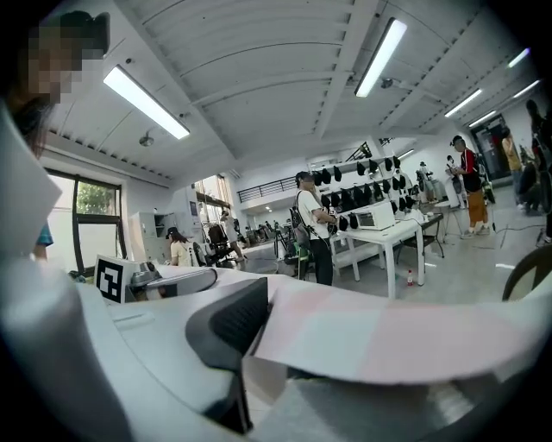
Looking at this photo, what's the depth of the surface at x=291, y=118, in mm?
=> 2045 millimetres
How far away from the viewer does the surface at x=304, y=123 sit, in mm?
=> 2256 millimetres
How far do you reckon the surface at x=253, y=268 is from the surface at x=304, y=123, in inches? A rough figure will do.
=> 131 inches
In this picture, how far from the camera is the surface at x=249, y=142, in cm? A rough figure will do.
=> 247 centimetres
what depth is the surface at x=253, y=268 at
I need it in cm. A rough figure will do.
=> 296 centimetres
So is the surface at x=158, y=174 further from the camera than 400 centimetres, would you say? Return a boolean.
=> False
